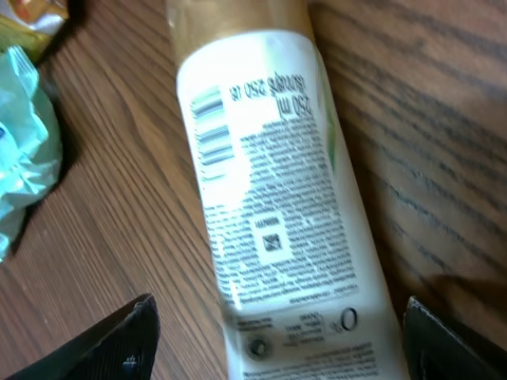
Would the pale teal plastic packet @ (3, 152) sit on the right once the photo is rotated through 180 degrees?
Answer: yes
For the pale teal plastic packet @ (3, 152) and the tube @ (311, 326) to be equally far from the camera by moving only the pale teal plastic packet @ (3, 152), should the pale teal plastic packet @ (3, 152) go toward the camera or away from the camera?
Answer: toward the camera
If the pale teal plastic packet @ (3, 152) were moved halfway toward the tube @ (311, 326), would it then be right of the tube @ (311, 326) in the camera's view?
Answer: no
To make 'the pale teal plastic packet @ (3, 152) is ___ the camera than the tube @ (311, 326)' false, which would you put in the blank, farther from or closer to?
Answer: closer to
